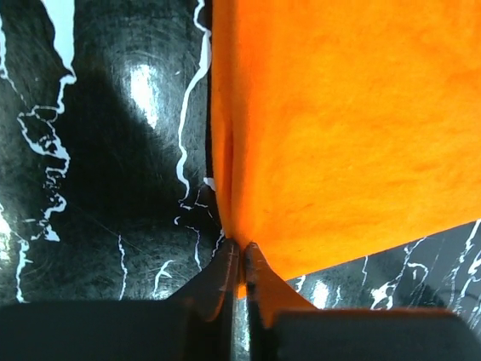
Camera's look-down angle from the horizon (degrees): 54
